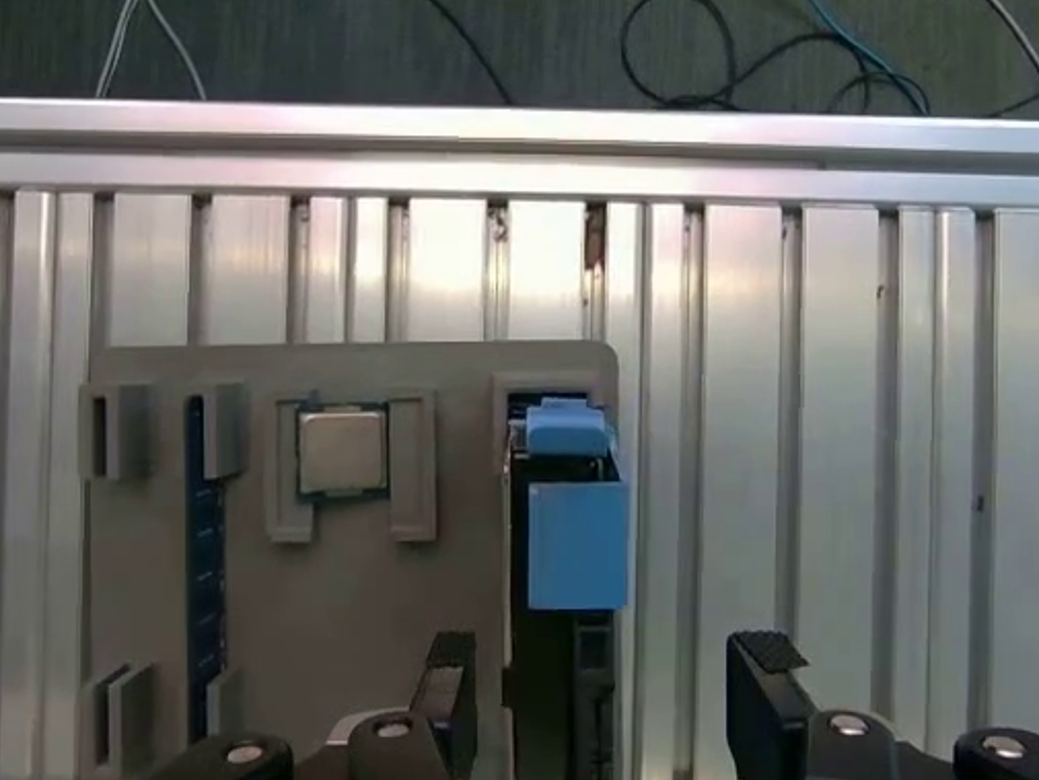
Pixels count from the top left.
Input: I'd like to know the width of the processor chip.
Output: 3.2 cm
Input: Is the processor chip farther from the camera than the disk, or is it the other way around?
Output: The processor chip
